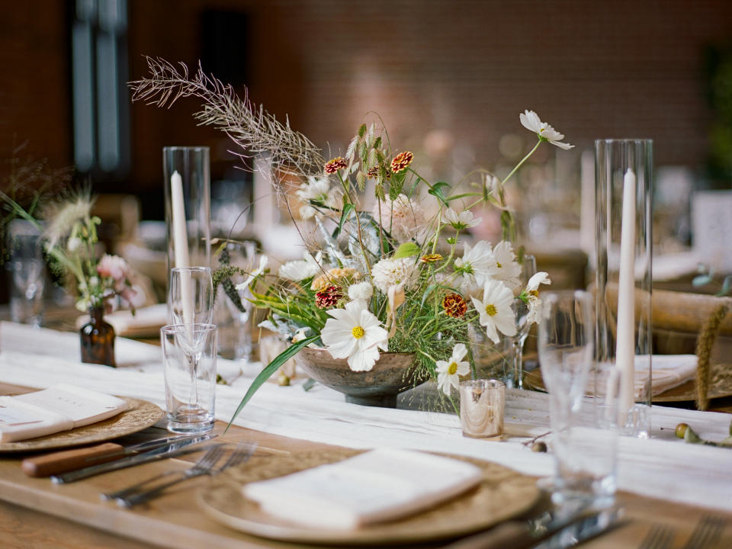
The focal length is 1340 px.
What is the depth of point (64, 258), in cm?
215.8
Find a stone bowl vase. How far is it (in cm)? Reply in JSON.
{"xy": [364, 382], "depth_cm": 172.8}
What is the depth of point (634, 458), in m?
1.525
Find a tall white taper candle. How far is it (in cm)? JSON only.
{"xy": [627, 301], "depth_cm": 163.3}
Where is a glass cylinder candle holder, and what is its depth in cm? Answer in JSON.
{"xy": [623, 279], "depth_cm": 164.0}
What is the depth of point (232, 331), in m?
2.165
